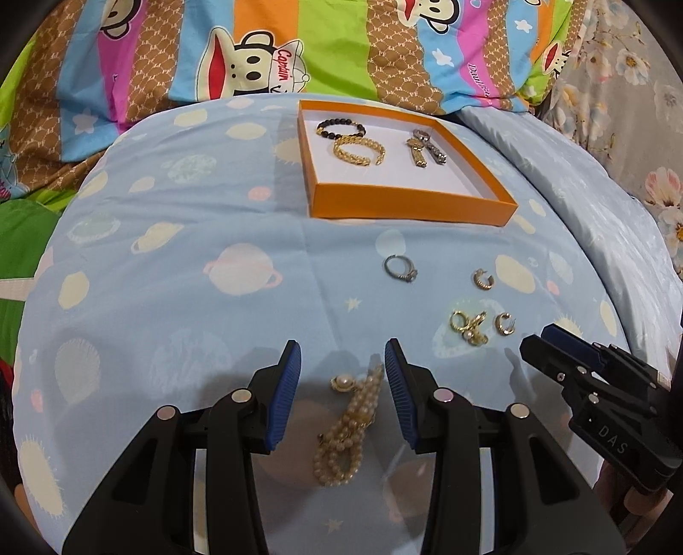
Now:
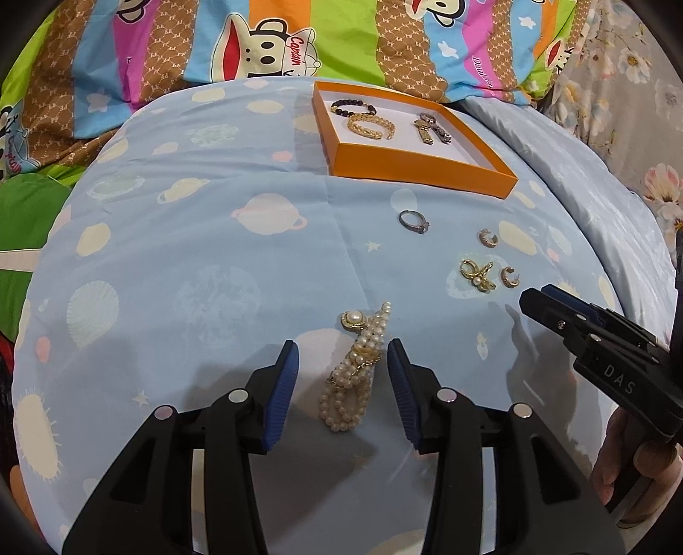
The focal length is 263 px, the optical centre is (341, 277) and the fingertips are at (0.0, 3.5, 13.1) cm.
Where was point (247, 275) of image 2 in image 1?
[219, 341]
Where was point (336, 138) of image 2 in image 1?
[314, 176]
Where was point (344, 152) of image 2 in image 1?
[322, 192]
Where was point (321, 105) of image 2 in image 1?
[303, 129]
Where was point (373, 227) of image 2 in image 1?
[355, 280]
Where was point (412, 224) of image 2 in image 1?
[398, 273]
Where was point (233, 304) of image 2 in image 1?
[206, 373]
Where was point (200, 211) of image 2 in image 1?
[172, 264]
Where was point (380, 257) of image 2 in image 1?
[361, 317]
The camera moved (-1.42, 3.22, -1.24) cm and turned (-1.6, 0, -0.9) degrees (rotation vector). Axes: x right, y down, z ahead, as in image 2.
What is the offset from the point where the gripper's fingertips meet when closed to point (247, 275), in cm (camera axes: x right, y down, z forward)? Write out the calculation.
In image 1: (219, 341)
Lens distortion: too large to triangulate
Depth by eye ≈ 14.5 cm
Right of the camera ≈ -5.4 cm
Down from the camera ≈ -0.1 cm
From the fingertips = (right, down, depth) - fingertips = (-5.4, -0.1, 14.5) - (0.0, 3.5, 13.1) = (-5.4, -3.6, 1.4) cm
Between the fingers? no
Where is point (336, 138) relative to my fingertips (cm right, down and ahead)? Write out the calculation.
In image 1: (314, 176)
Lens distortion: too large to triangulate
Depth by eye ≈ 18.5 cm
Right of the camera ≈ -0.3 cm
Down from the camera ≈ -10.8 cm
From the fingertips = (right, down, depth) - fingertips = (-0.3, -10.8, 18.5) - (0.0, 3.5, 13.1) = (-0.3, -14.3, 5.4) cm
Between the fingers? no
